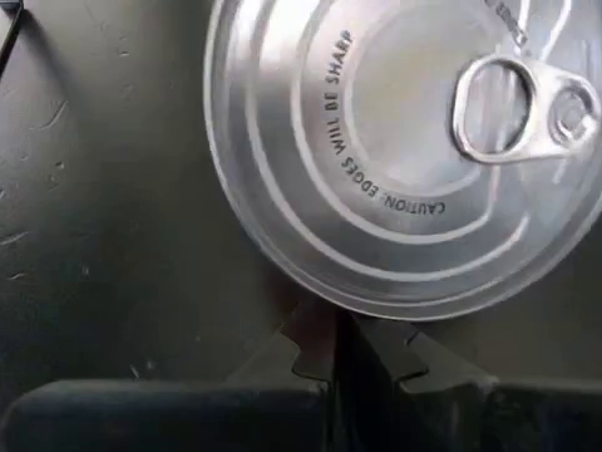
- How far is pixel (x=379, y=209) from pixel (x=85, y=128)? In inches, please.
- Approximately 4.1 inches
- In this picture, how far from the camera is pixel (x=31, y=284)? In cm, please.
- Approximately 10.8 centimeters
